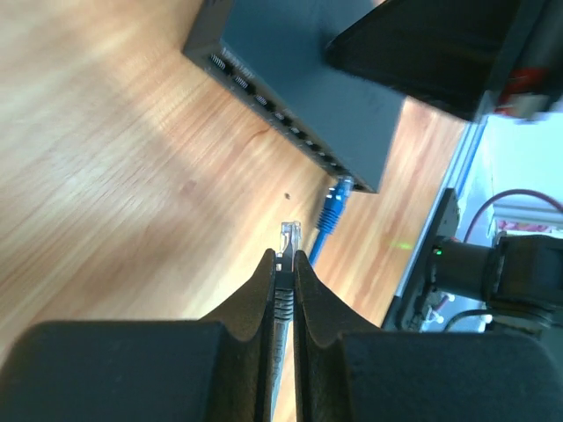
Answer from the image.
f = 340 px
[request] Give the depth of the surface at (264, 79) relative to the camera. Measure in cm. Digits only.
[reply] 14.8
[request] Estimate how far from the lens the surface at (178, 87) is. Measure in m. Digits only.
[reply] 0.145
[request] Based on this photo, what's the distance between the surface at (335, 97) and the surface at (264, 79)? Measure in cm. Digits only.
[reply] 5.7
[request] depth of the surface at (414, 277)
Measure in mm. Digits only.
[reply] 385
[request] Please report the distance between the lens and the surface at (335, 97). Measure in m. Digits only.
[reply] 0.191
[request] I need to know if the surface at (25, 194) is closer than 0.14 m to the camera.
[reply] yep
